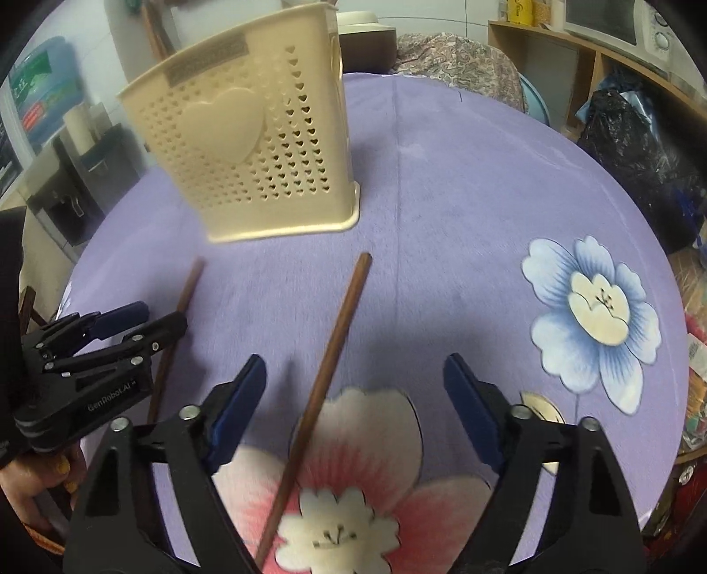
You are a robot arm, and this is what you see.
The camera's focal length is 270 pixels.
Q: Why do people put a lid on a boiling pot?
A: To keep the heat in
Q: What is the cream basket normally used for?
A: Holding or storing small items
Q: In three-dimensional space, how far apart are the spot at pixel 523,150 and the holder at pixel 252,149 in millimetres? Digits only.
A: 277
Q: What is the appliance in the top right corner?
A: A microwave oven
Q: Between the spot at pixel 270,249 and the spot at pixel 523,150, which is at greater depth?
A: spot at pixel 523,150
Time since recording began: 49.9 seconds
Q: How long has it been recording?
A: It has been recording for 49.9 seconds.
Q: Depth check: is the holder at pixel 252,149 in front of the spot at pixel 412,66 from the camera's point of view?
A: Yes.
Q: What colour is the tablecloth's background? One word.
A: Purple
